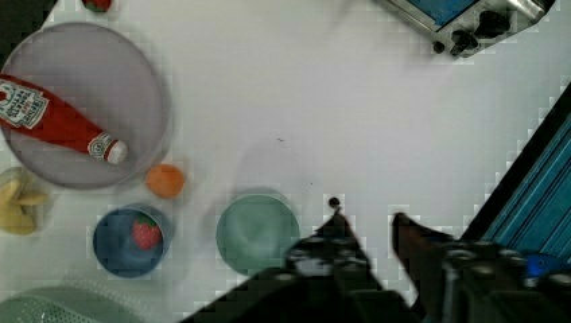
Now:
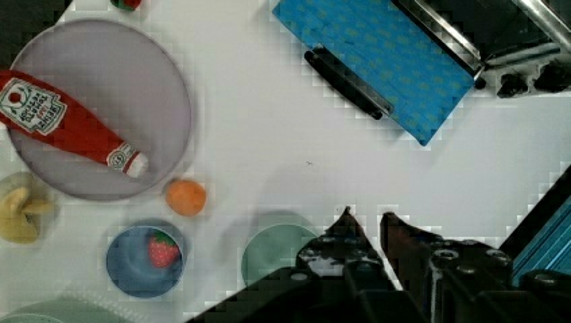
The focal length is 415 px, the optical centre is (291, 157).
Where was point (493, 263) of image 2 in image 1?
on the gripper
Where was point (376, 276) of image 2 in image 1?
on the gripper
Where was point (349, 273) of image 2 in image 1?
on the gripper
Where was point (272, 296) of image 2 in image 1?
on the gripper
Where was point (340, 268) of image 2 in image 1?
on the gripper
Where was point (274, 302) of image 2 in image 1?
on the gripper
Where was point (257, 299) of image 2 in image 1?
on the gripper
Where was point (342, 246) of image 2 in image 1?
on the gripper
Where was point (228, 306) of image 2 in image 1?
on the gripper
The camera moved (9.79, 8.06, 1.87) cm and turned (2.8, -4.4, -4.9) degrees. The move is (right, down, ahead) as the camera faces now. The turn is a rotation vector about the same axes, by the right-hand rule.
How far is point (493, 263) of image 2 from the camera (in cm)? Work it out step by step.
Same point in image 1: it moves with the camera, so can't triangulate
Depth by eye ≈ 11.7 cm
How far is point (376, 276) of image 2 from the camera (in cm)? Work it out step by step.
Same point in image 1: it moves with the camera, so can't triangulate
Depth by eye ≈ 10.4 cm
